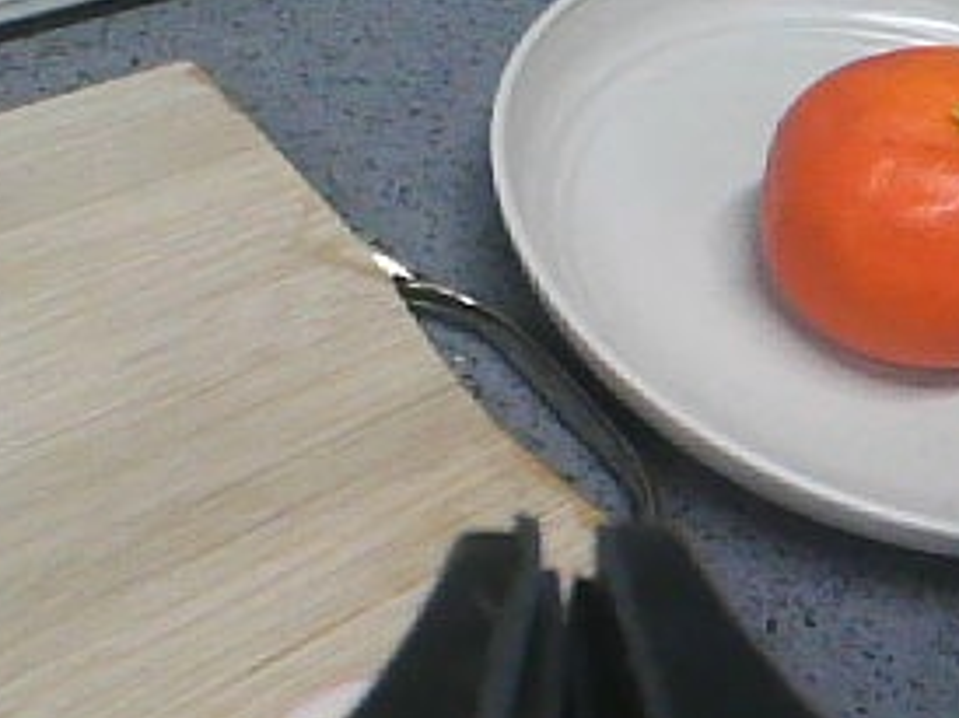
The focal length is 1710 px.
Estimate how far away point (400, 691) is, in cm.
9.5
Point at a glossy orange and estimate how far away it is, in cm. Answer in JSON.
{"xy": [936, 211], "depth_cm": 35.0}
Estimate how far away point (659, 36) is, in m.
0.450
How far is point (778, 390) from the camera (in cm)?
36.5
